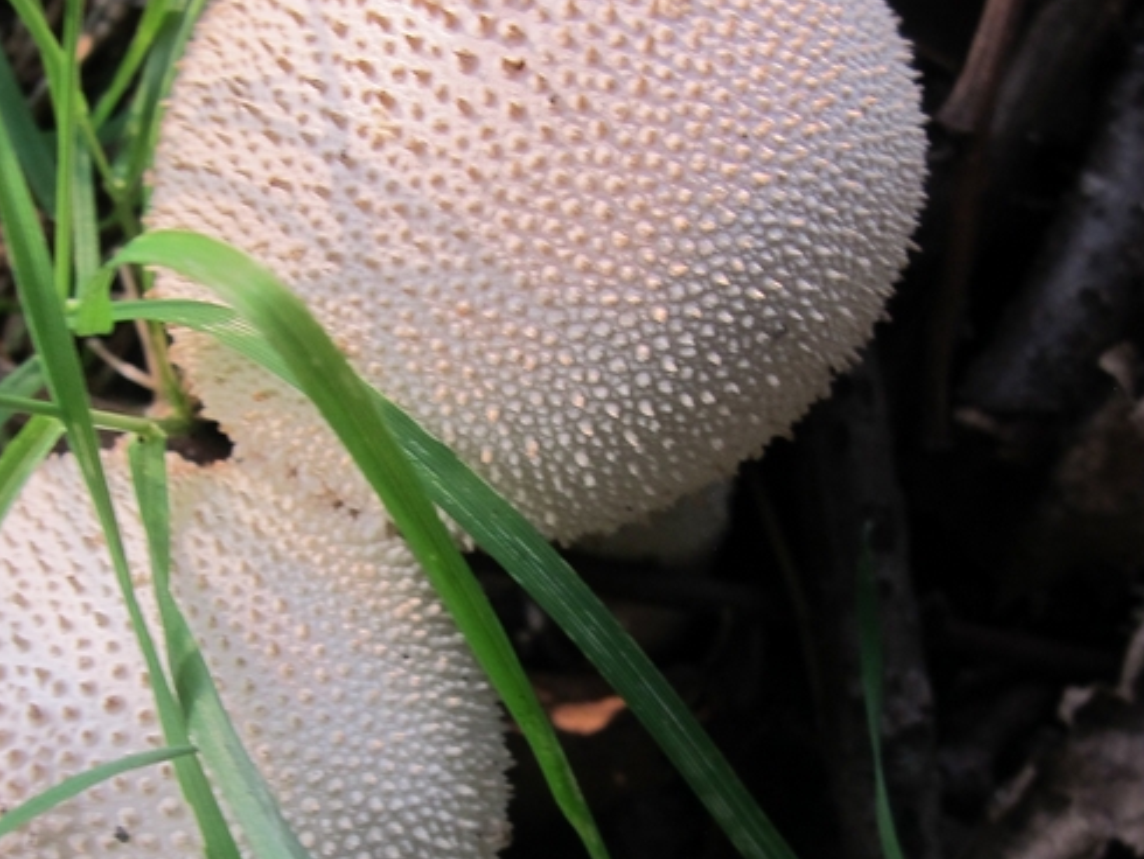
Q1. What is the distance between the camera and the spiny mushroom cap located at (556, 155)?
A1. 13.1 cm

